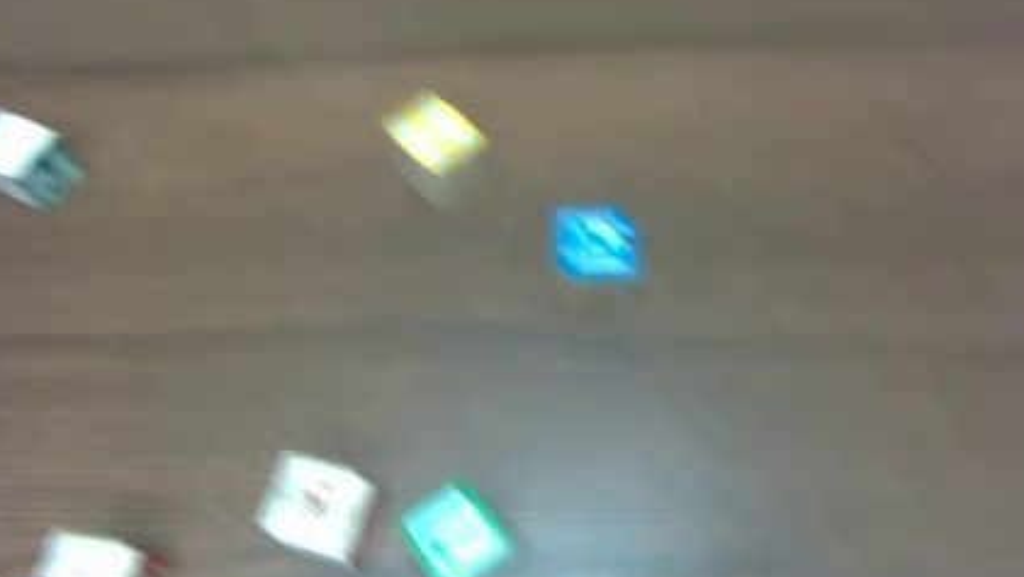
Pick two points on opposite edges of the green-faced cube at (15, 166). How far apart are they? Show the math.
Actual size ≈ 3.5 cm
Endpoints: (0, 190), (42, 127)
Apparent size = √((42 - 0)² + (190 - 127)²) = 76 px
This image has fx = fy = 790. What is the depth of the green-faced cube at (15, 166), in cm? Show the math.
Distance from the camera = focal length × actual size / apparent size = 790 × 3.5 / 76 = 36.4 cm
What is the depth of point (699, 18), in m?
0.405
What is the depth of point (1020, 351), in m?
0.314
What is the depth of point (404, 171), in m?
0.379
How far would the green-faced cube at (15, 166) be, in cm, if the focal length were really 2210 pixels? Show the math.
Distance from the camera = focal length × actual size / apparent size = 2210 × 3.5 / 76 = 101.8 cm
